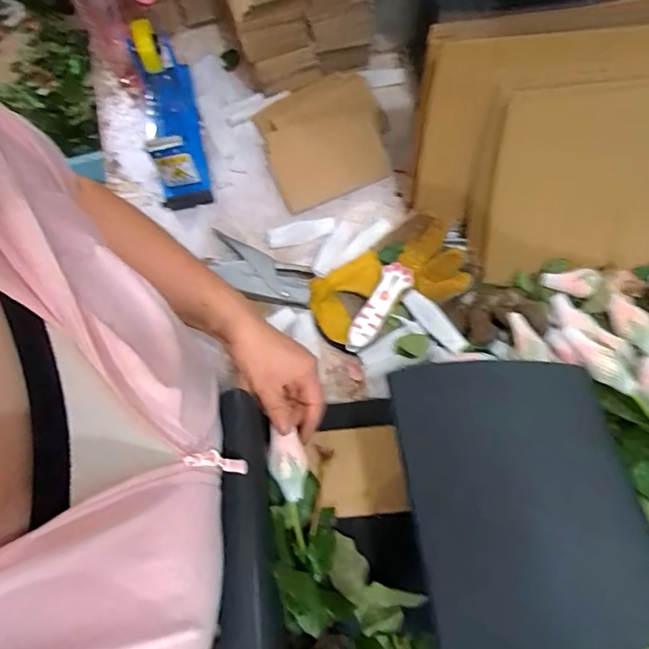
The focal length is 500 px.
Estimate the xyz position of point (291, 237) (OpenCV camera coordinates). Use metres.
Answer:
(-0.042, -0.110, 0.619)

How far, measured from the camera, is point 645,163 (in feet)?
1.82

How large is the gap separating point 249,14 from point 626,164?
46.0 cm

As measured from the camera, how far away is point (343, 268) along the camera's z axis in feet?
1.95

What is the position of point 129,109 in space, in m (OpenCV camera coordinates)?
(-0.272, -0.301, 0.684)

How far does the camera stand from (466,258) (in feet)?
2.02

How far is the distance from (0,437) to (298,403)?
0.29 meters

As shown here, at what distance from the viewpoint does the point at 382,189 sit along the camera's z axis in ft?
2.14

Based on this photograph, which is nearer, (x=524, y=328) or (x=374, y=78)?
(x=524, y=328)

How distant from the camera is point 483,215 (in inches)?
23.01

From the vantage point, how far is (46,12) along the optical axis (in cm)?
171.4

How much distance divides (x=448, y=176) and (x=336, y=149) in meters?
0.15

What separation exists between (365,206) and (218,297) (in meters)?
0.27

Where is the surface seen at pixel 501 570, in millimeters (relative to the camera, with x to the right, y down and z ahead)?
(121, 168, 345)

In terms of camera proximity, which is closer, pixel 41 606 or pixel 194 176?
pixel 41 606

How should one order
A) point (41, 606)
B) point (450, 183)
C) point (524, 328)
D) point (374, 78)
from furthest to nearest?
point (374, 78)
point (450, 183)
point (524, 328)
point (41, 606)

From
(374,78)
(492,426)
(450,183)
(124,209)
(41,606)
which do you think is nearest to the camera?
(41,606)

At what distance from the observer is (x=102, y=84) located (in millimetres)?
700

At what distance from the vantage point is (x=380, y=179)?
639 mm

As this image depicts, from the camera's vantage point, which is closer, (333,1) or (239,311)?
(239,311)

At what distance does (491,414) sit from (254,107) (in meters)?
0.50

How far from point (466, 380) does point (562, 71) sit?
1.097ft

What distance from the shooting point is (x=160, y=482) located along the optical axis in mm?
272
